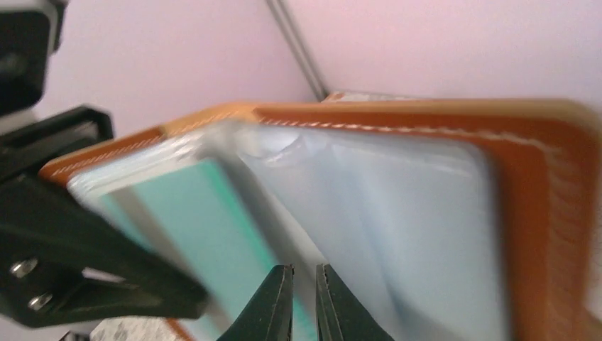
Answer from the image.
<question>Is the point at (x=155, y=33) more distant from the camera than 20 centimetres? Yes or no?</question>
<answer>Yes.</answer>
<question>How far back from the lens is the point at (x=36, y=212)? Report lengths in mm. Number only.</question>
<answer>100</answer>
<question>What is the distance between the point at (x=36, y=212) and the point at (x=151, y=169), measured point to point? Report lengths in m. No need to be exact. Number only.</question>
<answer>0.04</answer>
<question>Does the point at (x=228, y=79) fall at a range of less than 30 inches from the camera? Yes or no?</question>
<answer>Yes.</answer>
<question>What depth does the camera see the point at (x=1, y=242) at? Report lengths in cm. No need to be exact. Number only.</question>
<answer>10</answer>
